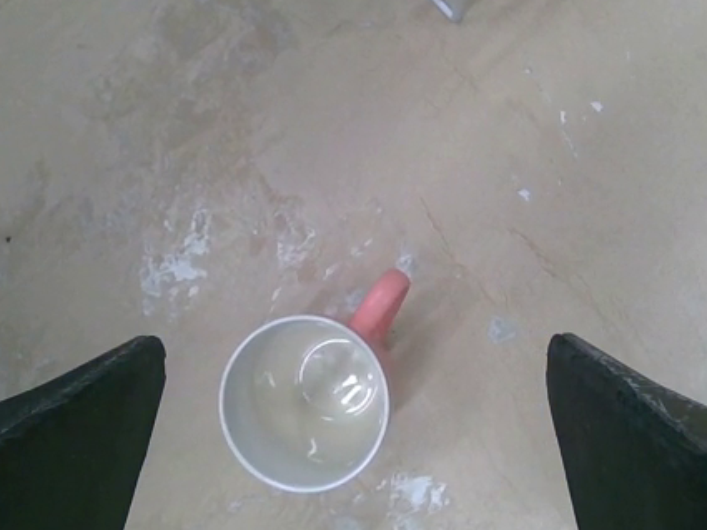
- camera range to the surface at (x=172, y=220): 0.431 m
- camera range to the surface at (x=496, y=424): 0.393 m
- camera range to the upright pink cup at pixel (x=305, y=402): 0.407 m
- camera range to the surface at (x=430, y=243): 0.405 m
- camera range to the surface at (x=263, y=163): 0.424 m
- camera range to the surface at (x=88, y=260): 0.439 m
